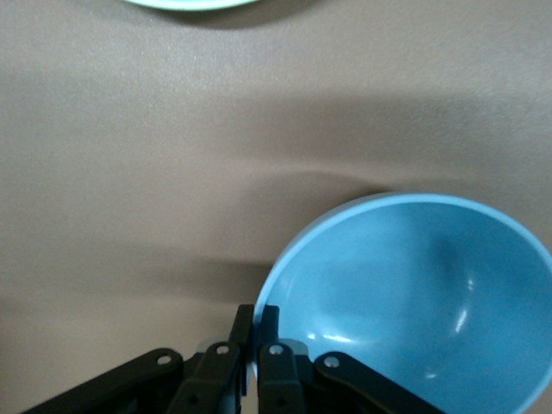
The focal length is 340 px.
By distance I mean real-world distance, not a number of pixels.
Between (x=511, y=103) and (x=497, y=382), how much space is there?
0.446 feet

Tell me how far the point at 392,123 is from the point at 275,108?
58 mm

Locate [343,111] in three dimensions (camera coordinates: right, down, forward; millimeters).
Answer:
(32, -49, 165)

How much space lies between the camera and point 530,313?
5.93 inches

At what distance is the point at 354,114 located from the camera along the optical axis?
16.5cm

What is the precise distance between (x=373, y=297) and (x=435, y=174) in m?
0.08

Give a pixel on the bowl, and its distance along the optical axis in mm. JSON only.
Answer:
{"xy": [414, 302], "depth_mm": 189}

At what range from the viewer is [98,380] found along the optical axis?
0.325 ft

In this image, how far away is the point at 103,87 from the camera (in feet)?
0.54

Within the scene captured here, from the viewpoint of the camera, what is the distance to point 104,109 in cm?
16.9

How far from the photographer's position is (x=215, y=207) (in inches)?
7.23

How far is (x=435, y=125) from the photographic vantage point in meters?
0.17

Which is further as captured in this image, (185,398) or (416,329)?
(416,329)

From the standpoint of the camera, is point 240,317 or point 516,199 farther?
point 516,199

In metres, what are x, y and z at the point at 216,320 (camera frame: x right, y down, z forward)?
(-0.039, 0.068, 0.208)

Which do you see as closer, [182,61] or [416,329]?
[182,61]

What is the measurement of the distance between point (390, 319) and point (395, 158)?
93mm

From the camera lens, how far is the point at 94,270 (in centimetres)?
20.0
